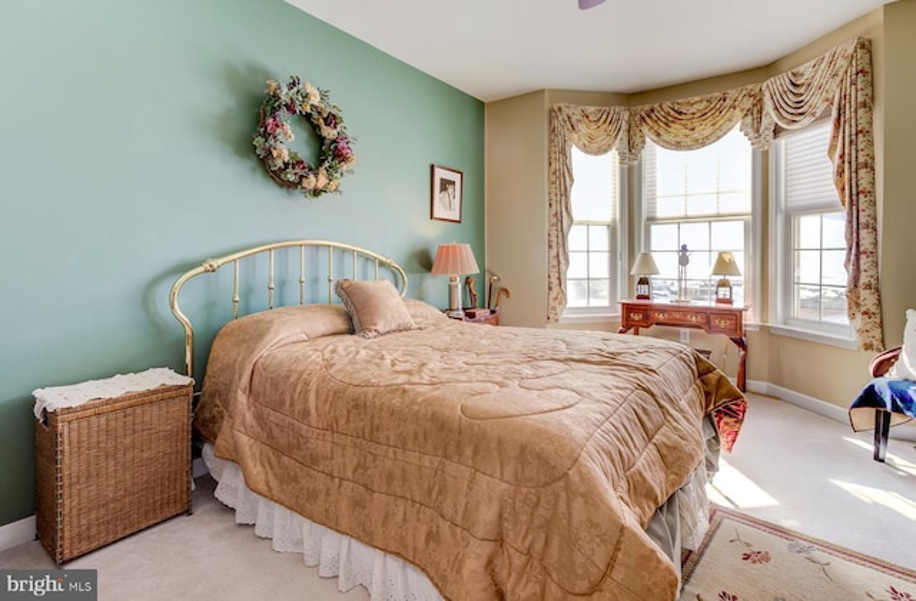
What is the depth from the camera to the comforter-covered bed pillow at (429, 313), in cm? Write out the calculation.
Opposite edges: (403, 299), (450, 320)
Physical size across the view ≈ 35.0 cm
Size in the image = √((450 − 403)² + (320 − 299)²) = 51 px
Focal length ≈ 470 px
Distance = focal length × physical size / size in the image = 470 × 35.0 / 51 = 322.5 cm
